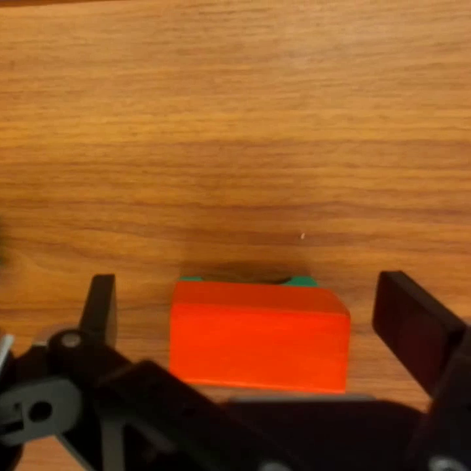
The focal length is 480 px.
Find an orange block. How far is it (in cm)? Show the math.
Position in the image: (259, 339)
Edge pixels: (169, 331), (349, 341)
Apparent size = √((349 − 169)² + (341 − 331)²) = 180 px
True size ≈ 6.4 cm
Depth = focal length × true size ÷ apparent size = 480 × 6.4 ÷ 180 = 17.1 cm
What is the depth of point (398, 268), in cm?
21.9
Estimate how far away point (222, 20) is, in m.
0.208
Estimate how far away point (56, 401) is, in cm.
11.5
